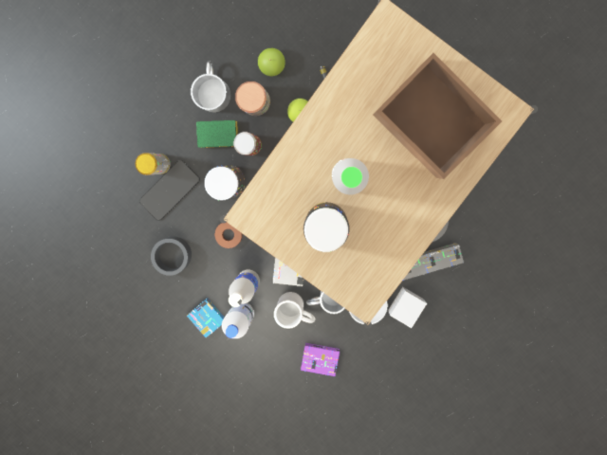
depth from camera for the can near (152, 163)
roughly 1.48 m
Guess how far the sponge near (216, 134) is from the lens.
roughly 1.57 m
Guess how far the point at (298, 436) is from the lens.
roughly 1.68 m
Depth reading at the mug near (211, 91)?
roughly 1.59 m
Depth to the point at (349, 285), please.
roughly 1.05 m
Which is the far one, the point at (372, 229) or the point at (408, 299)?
the point at (408, 299)
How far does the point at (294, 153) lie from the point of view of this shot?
roughly 1.03 m
